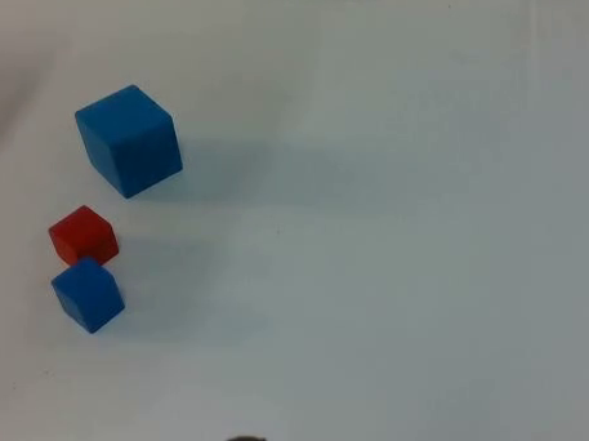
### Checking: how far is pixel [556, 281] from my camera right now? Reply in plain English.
Approximately 0.497 meters.

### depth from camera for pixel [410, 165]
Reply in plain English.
The camera is 0.581 meters from pixel [410, 165].

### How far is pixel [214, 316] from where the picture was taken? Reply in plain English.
Somewhere near 0.490 meters.

